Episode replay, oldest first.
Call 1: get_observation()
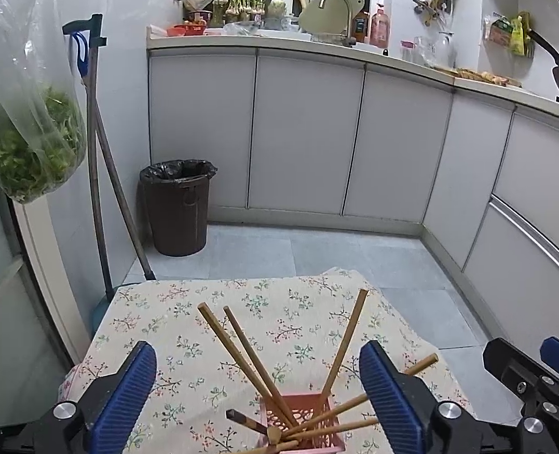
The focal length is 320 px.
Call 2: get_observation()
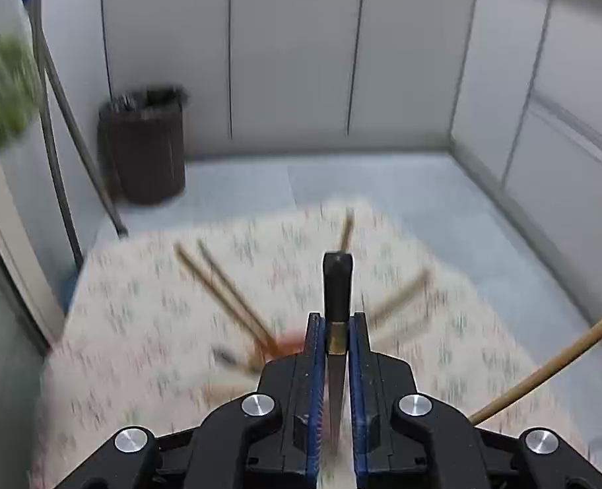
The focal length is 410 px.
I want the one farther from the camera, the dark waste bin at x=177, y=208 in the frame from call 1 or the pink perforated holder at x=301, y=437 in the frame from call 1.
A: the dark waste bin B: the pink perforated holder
A: the dark waste bin
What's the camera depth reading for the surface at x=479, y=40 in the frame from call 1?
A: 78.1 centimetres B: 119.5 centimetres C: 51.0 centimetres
B: 119.5 centimetres
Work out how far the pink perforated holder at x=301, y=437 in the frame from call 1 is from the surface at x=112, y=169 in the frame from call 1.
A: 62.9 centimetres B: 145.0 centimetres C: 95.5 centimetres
A: 62.9 centimetres
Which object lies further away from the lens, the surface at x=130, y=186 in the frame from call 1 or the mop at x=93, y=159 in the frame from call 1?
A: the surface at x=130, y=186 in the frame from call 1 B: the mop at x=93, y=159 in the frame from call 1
A: the surface at x=130, y=186 in the frame from call 1
